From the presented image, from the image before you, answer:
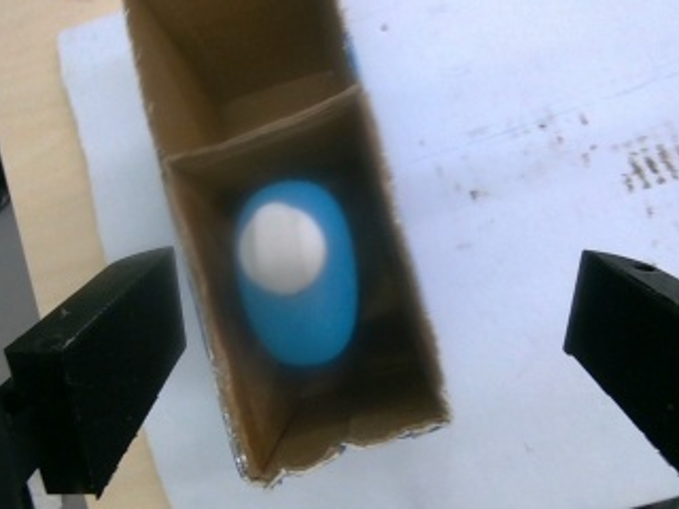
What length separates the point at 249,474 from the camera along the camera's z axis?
0.651 ft

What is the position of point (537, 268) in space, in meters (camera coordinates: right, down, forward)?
(0.152, 0.011, 0.355)

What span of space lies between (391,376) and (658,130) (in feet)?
0.915

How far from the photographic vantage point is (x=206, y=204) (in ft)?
0.805

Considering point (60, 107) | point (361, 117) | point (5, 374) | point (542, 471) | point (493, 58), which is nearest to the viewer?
point (361, 117)

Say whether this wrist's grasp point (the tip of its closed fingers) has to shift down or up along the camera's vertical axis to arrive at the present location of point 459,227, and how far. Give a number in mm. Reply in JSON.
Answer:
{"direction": "up", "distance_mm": 28}

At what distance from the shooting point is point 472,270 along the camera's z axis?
0.358 m

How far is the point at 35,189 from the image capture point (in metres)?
0.408

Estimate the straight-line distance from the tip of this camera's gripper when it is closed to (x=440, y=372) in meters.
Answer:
0.100

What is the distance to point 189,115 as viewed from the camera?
273mm

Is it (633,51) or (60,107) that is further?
(60,107)

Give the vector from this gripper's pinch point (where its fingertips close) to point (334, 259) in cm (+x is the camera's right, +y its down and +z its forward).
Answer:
(-0.9, -0.5, 7.1)

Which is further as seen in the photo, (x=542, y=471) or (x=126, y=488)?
(x=126, y=488)

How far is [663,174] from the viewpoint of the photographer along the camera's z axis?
35.4 centimetres

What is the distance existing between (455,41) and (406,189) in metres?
0.127

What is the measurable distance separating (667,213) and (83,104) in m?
0.484

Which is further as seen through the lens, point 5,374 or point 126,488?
point 5,374

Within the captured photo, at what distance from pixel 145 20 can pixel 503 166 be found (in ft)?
0.876

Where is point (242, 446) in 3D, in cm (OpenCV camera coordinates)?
(-4.2, 8.4, 19.9)

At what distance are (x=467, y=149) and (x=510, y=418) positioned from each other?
20.9 cm

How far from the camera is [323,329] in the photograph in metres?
0.195

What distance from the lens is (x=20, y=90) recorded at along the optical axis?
0.416m

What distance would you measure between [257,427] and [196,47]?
23.5cm

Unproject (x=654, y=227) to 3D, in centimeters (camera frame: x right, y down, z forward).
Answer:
(23.8, -2.0, 35.2)

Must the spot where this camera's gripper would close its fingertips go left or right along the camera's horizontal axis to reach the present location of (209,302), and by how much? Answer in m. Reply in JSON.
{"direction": "left", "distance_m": 0.067}

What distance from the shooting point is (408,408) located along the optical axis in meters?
0.223

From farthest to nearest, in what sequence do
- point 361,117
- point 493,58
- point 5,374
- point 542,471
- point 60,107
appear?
1. point 5,374
2. point 60,107
3. point 493,58
4. point 542,471
5. point 361,117
